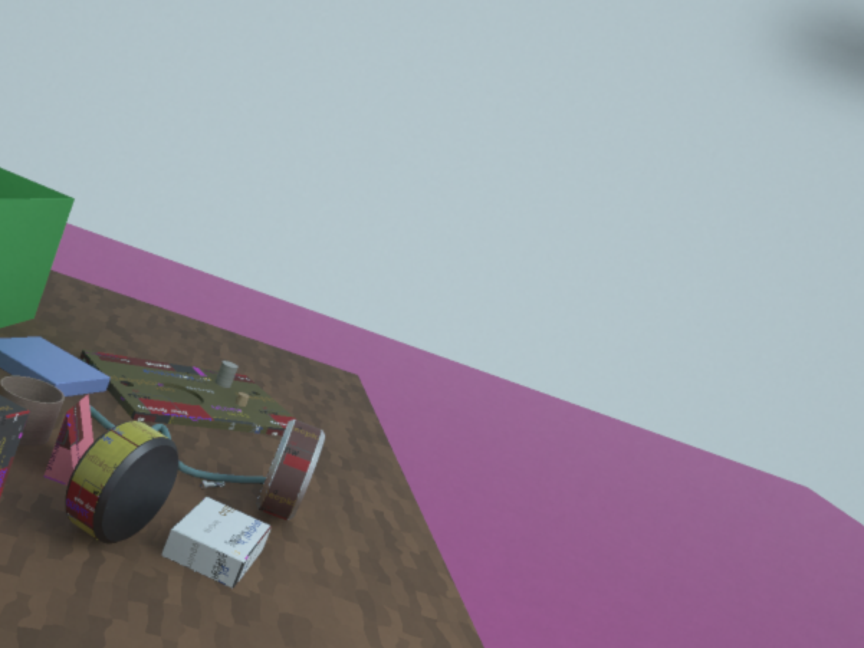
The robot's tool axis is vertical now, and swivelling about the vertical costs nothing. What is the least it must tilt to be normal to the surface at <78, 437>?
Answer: 65°
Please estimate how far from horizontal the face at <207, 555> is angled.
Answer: 89°
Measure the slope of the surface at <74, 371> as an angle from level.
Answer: 0°
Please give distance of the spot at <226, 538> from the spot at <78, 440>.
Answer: 14.9 centimeters
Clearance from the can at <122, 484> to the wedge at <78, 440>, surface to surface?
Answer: 4.2 centimeters
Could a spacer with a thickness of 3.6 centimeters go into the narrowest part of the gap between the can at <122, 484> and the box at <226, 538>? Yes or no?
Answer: No
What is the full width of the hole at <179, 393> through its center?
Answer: 5.5 centimeters
